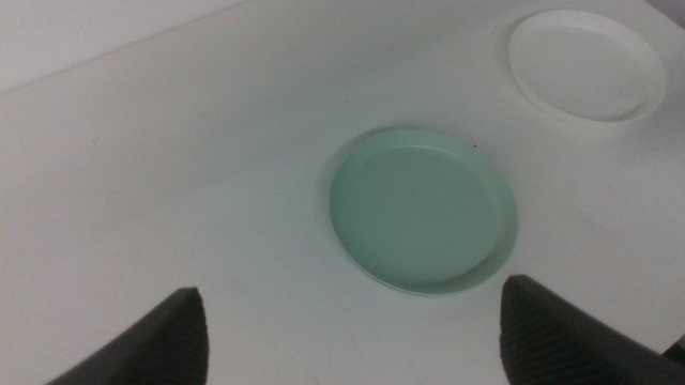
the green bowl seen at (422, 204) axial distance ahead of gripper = 35.5 centimetres
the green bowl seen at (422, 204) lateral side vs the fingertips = Right
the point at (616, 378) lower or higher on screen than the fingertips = Lower
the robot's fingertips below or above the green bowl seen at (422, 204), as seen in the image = Below
